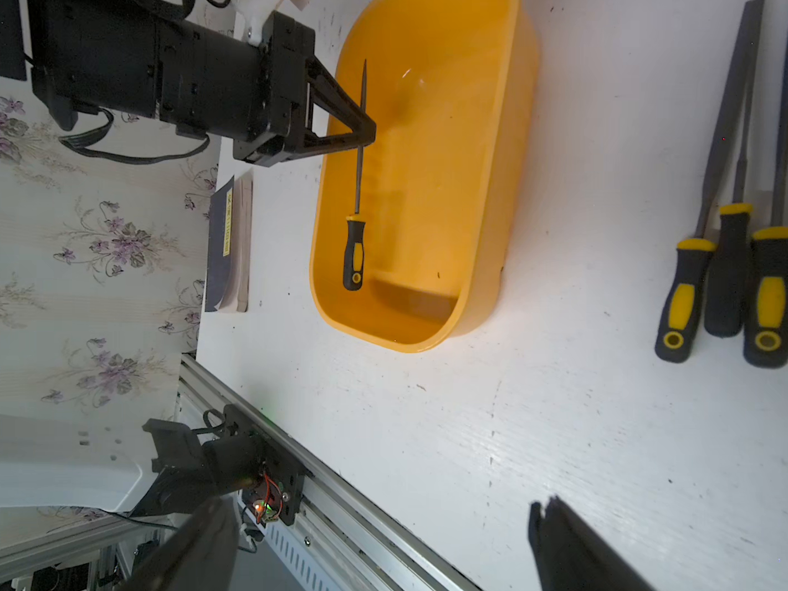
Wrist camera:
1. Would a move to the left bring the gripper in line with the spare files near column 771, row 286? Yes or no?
No
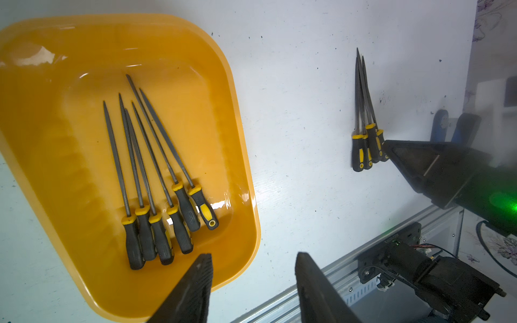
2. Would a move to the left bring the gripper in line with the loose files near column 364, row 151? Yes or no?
No
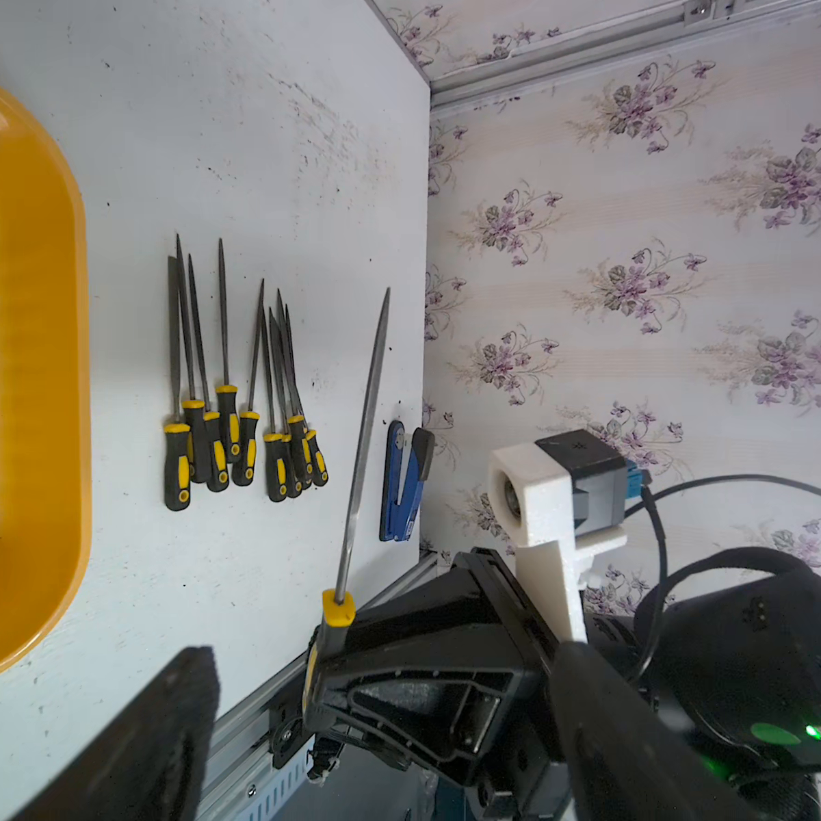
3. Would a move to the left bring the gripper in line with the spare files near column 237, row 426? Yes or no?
Yes
